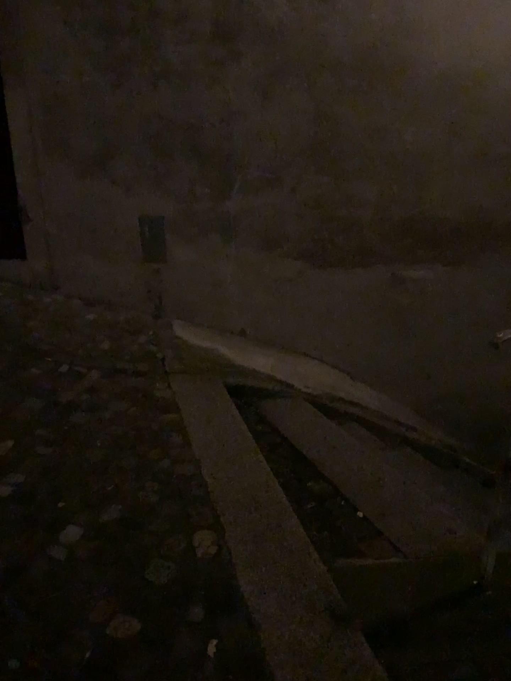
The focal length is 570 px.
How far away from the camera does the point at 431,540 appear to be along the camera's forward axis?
6.82 ft

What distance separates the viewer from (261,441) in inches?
107

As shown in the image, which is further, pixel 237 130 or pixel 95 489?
pixel 237 130

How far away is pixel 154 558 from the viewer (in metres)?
1.74

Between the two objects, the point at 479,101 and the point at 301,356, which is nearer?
the point at 479,101

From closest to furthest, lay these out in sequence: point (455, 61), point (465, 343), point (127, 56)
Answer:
point (455, 61)
point (127, 56)
point (465, 343)

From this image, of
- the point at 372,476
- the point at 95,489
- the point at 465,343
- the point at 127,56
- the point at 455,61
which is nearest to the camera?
the point at 95,489

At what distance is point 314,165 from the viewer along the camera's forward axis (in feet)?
10.9

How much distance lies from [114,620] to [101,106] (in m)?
2.86

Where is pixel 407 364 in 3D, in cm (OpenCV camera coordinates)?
(99, 20, 367)

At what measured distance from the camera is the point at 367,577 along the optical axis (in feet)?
6.12

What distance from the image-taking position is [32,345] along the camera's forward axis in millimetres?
3109

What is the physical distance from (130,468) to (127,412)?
47 cm

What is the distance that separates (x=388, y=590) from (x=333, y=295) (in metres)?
2.07

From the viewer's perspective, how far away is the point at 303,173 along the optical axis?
3.34m

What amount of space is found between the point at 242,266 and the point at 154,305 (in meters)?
0.66

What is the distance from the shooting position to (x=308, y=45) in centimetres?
309

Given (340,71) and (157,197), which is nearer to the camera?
(340,71)

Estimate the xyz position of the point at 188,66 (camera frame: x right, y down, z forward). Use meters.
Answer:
(-0.37, -1.52, 3.22)

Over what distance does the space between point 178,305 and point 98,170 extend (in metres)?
0.98

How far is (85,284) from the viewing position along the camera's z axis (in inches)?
148

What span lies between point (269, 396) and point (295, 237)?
3.29 ft

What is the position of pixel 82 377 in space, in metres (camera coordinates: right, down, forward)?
(-0.88, 0.23, 2.88)
